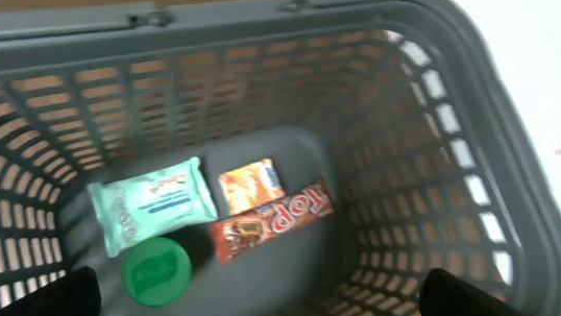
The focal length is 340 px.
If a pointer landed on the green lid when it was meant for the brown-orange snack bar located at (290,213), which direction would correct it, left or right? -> Right.
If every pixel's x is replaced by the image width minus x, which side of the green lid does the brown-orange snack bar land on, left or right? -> Left.
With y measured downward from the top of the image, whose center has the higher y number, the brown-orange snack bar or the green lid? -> The green lid.
